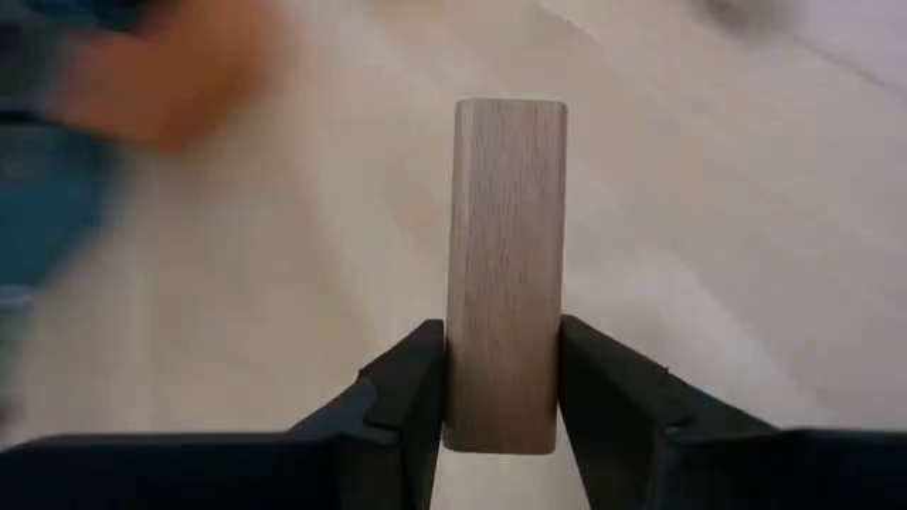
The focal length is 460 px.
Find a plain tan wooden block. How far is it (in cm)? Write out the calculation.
Location: (505, 269)
Endpoints: (498, 453), (512, 100)
Size in pixels = √((512 − 498)² + (453 − 100)²) = 353 px
Physical size ≈ 7.3 cm
Depth = focal length × physical size ÷ size in pixels = 460 × 7.3 ÷ 353 = 9.5 cm
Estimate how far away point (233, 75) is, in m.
0.411
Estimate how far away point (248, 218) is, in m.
0.344
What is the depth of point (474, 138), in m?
0.098
